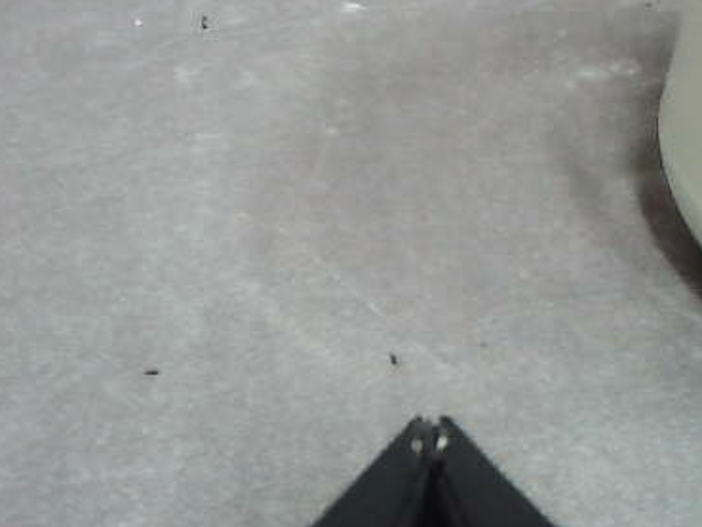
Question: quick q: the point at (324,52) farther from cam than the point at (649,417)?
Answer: yes

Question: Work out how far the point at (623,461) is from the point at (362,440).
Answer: 72 mm

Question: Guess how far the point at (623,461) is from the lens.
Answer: 231 mm

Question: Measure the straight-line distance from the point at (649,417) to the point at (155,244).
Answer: 180 mm

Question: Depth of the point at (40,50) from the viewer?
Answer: 443 mm

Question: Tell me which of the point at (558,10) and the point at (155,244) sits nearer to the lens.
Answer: the point at (155,244)

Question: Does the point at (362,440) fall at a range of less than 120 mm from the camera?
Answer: no

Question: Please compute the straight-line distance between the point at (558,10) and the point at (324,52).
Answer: 133 mm

